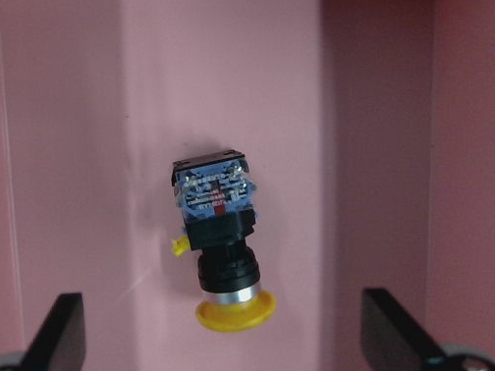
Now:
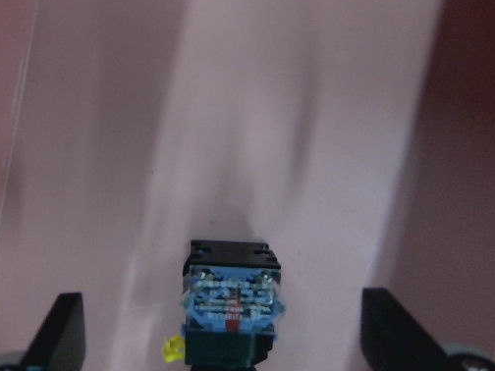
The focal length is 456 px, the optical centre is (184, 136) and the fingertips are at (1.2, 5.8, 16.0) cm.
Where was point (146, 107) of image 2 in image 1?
[109, 64]
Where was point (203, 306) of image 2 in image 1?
[194, 201]
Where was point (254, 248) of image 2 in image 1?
[223, 153]
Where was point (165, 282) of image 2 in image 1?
[161, 201]
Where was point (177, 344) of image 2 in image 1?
[182, 241]
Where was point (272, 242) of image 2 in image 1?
[237, 148]
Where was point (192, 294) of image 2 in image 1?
[183, 195]
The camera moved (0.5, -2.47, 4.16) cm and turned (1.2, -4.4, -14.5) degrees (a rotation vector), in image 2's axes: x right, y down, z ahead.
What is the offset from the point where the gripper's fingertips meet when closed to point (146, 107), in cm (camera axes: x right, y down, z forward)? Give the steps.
In image 1: (109, 64)
Lens distortion: small
With the camera's turn undone = (109, 64) rotated by (-1.2, 4.4, 14.5) degrees = (163, 62)
Disparity in y = 62 - 107 = -45 px
Pixels from centre = 62 - 136 = -74 px
Depth = (focal length × move down - pixels from centre × move ahead) / disparity = (456 × (-2.47) - (-74) × 4.16) / (-45) = (-1126.32 - (-307.84)) / (-45) = -818.48 / (-45) = 18.2 cm
Right of the camera = (x - centre x) × depth / focal length = (146 - 184) × 18.2 / 456 = -1.5 cm
Down from the camera = (y - centre y) × depth / focal length = (107 - 136) × 18.2 / 456 = -1.2 cm
Offset = (right, down, depth) - fingertips = (-1.5, -1.2, 18.2) - (1.2, 5.8, 16.0) = (-2.7, -7.0, 2.2) cm
Between the fingers? no
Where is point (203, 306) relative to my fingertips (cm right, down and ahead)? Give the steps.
In image 1: (194, 201)
Lens distortion: small
With the camera's turn undone = (194, 201) rotated by (-1.2, 4.4, 14.5) degrees = (211, 216)
Disparity in y = 216 - 306 = -90 px
Pixels from centre = 216 - 136 = 80 px
Depth = (focal length × move down - pixels from centre × move ahead) / disparity = (456 × (-2.47) - 80 × 4.16) / (-90) = (-1126.32 - 332.8) / (-90) = -1459.12 / (-90) = 16.2 cm
Right of the camera = (x - centre x) × depth / focal length = (203 - 184) × 16.2 / 456 = 0.7 cm
Down from the camera = (y - centre y) × depth / focal length = (306 - 136) × 16.2 / 456 = 6.0 cm
Offset = (right, down, depth) - fingertips = (0.7, 6.0, 16.2) - (1.2, 5.8, 16.0) = (-0.5, 0.2, 0.2) cm
Between the fingers? yes
